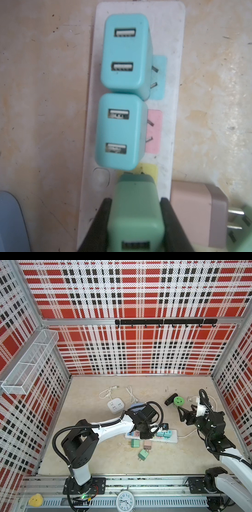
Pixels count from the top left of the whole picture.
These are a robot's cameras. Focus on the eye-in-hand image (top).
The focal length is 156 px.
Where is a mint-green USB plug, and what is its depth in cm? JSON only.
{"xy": [135, 221], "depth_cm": 6.7}
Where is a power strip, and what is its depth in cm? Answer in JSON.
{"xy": [172, 42], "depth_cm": 12.7}
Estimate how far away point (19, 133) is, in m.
0.182
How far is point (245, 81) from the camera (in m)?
0.146
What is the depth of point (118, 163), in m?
0.086
